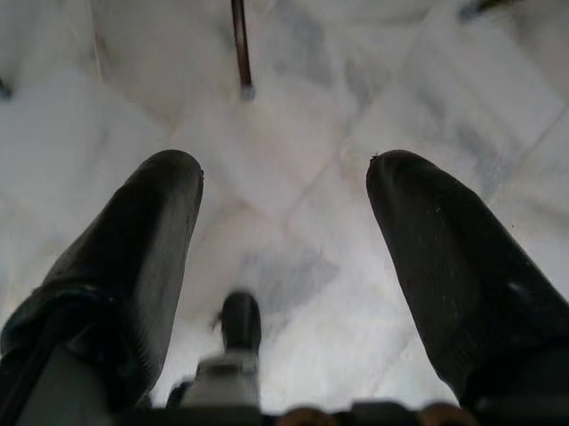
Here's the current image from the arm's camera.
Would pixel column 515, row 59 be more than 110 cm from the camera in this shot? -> No
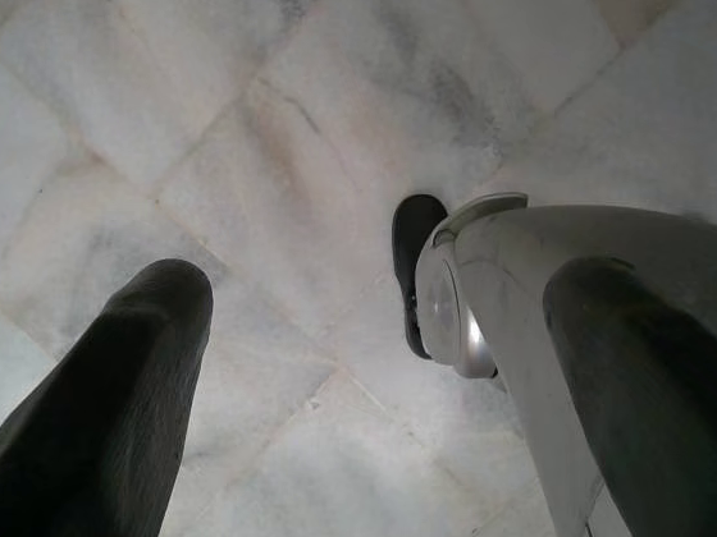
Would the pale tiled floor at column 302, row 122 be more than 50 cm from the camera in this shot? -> Yes
